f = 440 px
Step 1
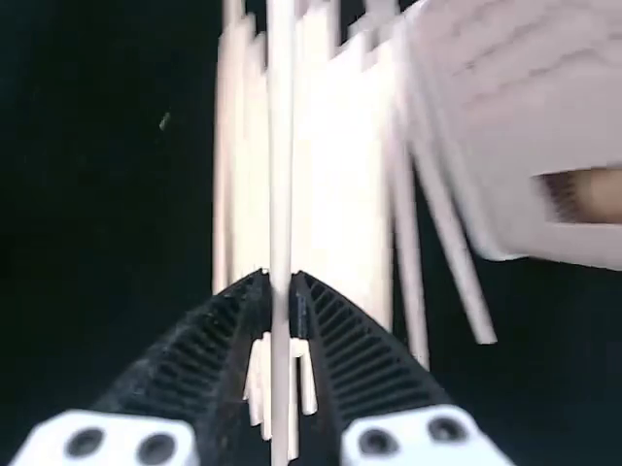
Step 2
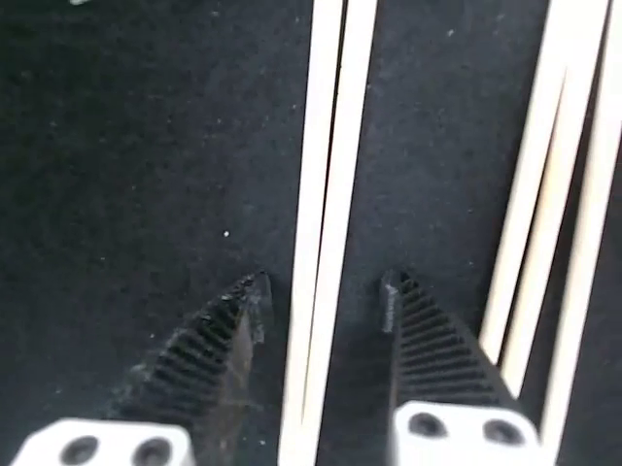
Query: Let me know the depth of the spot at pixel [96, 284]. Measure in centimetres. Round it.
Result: Roughly 12 cm from the viewpoint.
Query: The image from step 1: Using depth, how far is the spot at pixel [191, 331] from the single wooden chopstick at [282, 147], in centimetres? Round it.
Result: Best guess: 5 cm.
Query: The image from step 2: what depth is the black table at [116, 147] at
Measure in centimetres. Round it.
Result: Looks like 11 cm.
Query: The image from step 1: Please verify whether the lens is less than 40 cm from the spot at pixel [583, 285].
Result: Yes.
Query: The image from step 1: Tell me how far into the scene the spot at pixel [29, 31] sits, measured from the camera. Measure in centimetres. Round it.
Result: It's roughly 20 cm from the lens.
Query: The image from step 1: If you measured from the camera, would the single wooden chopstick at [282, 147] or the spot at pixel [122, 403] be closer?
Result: Should be the spot at pixel [122, 403].
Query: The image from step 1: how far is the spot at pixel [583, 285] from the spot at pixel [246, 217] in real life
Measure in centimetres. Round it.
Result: 20 cm or so.
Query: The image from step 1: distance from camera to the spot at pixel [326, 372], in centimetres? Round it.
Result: Its depth is about 10 cm.
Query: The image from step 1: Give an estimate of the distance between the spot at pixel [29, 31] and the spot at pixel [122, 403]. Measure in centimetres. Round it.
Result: Just about 19 cm.
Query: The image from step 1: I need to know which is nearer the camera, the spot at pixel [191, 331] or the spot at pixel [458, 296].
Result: The spot at pixel [191, 331], it seems.
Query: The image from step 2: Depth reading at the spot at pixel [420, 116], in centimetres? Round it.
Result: Roughly 11 cm.
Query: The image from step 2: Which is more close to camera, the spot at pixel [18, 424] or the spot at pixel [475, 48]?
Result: It's the spot at pixel [475, 48].
